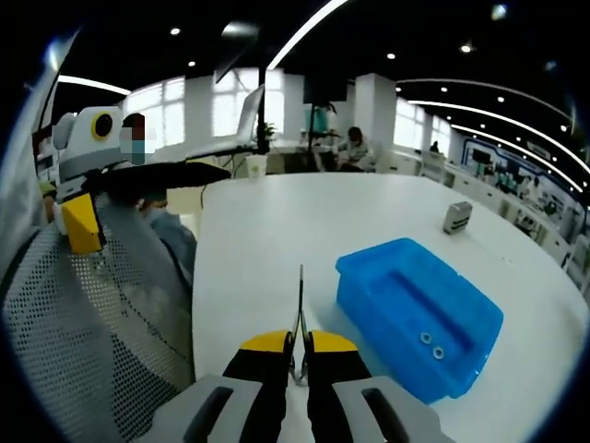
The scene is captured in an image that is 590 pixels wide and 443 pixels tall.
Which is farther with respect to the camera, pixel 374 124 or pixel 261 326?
pixel 374 124

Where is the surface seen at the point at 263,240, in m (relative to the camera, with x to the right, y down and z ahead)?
(-0.055, 0.006, 0.305)

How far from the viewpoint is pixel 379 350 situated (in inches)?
5.55

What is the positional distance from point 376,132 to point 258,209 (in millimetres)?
4074

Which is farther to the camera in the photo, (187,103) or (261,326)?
(187,103)

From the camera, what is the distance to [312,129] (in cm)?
160.9

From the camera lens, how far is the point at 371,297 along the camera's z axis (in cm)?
14.1

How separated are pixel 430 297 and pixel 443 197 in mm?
642

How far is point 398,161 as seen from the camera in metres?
3.031

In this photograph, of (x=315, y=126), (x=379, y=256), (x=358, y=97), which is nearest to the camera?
(x=379, y=256)

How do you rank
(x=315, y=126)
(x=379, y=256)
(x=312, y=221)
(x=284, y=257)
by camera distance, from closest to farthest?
(x=379, y=256)
(x=284, y=257)
(x=312, y=221)
(x=315, y=126)

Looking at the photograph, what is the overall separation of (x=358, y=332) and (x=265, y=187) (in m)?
0.470

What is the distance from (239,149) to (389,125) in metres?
4.166

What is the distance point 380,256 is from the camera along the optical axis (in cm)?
20.7

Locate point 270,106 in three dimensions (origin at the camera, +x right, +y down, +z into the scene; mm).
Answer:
(-598, -2854, 3552)

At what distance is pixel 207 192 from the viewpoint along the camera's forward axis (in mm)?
516

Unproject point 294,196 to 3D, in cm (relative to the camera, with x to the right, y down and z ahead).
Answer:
(-0.8, -10.3, 48.8)

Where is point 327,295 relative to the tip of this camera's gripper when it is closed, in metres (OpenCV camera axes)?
(0.029, 0.004, 0.084)

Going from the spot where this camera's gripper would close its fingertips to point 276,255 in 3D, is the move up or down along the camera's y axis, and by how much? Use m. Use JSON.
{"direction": "up", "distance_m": 0.036}

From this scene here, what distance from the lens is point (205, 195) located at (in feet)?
1.637

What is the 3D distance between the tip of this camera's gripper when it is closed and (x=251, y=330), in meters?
0.069

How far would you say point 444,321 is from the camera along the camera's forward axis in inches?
6.26

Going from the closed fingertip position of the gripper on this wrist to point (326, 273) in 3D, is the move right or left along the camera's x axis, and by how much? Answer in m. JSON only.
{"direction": "right", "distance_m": 0.033}

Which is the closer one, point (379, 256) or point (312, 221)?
point (379, 256)

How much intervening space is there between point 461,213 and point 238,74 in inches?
181.07

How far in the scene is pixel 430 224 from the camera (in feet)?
1.263

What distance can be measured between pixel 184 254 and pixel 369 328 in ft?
2.411
